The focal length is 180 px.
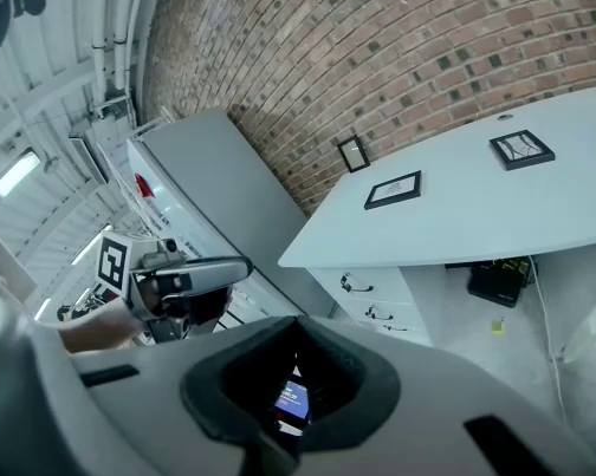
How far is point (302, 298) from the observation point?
41.57 inches

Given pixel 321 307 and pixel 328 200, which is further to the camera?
pixel 321 307

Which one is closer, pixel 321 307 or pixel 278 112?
pixel 278 112

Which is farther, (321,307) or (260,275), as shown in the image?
(321,307)

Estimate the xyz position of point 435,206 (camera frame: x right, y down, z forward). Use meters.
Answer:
(0.278, -0.063, 0.305)

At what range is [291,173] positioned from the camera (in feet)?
3.503

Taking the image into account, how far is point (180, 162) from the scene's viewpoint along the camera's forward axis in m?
0.710

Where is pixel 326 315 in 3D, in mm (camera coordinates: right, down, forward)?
(198, 538, 1169)

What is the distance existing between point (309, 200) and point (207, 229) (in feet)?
2.159

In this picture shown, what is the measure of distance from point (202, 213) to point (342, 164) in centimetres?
71.8

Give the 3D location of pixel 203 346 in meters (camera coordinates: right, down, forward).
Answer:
(-0.039, 0.045, 0.063)

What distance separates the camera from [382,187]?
1.613ft

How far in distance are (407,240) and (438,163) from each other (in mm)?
298

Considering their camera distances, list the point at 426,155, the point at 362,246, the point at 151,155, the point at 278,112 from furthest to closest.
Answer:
the point at 278,112, the point at 151,155, the point at 426,155, the point at 362,246

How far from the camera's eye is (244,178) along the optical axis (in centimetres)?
92.3

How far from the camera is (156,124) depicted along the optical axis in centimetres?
111.9

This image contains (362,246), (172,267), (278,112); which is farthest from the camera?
(278,112)

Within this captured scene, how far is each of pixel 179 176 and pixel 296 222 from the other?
0.697m

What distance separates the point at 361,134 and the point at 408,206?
0.508 metres

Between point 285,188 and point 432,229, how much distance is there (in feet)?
3.363

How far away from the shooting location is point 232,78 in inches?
29.61

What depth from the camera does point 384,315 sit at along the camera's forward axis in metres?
0.586

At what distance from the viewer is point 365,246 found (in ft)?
1.207
